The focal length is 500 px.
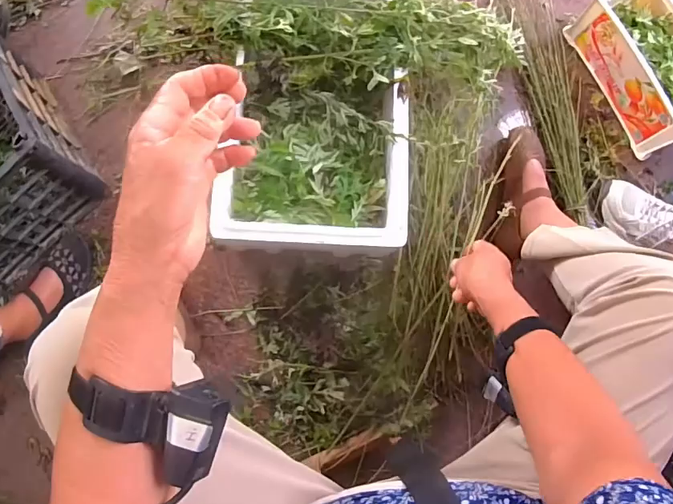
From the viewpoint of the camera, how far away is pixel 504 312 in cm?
49.9

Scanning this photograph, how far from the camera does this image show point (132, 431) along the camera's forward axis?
0.893ft

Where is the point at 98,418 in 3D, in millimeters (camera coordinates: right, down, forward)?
(-146, 102, 264)

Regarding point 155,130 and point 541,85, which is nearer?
point 155,130

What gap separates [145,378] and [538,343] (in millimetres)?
342

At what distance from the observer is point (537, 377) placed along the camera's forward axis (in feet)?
1.333

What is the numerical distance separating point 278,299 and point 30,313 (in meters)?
0.405

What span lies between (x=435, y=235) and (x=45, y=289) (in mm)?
636

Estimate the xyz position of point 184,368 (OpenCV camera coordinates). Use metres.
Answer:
(-0.135, 0.103, 0.416)

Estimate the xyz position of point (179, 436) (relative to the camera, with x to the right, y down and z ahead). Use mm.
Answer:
(-95, 112, 273)

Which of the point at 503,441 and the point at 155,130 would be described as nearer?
the point at 155,130

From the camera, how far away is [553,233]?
2.012 ft

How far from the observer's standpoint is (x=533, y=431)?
0.383 m

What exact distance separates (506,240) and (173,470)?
64.7 cm

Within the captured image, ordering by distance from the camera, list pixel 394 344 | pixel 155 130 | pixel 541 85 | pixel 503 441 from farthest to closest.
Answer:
pixel 541 85
pixel 394 344
pixel 503 441
pixel 155 130

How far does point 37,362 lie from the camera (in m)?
0.322

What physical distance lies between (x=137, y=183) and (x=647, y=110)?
36.97 inches

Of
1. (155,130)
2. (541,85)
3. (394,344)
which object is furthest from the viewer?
(541,85)

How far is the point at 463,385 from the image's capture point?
30.77 inches

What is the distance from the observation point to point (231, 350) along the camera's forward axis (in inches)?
31.29

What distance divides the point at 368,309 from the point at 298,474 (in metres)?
0.417

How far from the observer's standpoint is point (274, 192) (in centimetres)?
67.8

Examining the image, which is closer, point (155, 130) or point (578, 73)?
point (155, 130)
